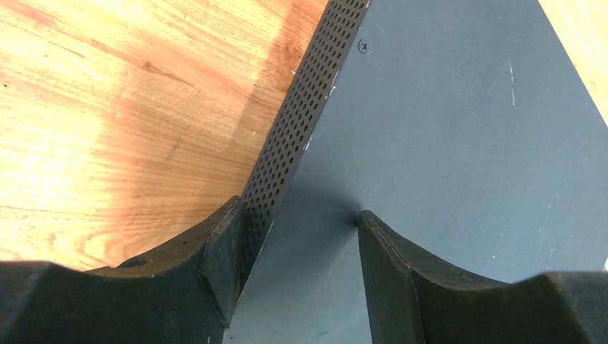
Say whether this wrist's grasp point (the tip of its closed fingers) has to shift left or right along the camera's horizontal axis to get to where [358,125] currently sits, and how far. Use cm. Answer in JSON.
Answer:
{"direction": "right", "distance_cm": 2.3}

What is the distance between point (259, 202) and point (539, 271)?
0.280 meters

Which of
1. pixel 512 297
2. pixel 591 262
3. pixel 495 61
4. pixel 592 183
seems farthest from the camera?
pixel 591 262

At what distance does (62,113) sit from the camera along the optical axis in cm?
12.0

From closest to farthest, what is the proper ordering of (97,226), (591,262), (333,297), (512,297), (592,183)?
(512,297), (97,226), (333,297), (592,183), (591,262)

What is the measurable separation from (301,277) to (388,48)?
4.47 inches

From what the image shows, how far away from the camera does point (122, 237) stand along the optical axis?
13.9 cm

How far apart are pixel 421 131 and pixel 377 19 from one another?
0.200 ft

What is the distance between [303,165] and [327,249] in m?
0.043

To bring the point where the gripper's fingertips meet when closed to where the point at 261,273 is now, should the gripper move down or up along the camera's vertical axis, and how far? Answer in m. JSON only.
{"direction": "down", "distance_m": 0.023}

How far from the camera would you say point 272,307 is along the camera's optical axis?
138 mm

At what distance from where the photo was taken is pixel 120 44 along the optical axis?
0.125m

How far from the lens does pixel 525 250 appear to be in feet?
0.845

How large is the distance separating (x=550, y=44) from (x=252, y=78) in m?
0.207

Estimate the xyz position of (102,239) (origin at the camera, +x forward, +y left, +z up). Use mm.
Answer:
(135, 92, -29)

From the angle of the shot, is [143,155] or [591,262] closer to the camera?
[143,155]

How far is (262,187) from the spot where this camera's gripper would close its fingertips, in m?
0.025

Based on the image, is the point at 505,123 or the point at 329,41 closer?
the point at 329,41

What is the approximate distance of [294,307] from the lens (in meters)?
0.144

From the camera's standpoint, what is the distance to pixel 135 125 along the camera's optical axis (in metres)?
0.133

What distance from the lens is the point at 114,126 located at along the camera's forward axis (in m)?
0.129

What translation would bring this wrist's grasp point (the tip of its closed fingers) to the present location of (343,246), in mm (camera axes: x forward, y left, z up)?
(2, -17, -16)

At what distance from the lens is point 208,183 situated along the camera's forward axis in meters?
0.154

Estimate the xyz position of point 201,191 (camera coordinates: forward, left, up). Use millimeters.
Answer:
(153, 54, -8)

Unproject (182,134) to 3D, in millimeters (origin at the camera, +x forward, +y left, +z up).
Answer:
(143, 59, 19)

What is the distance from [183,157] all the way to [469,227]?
0.184m
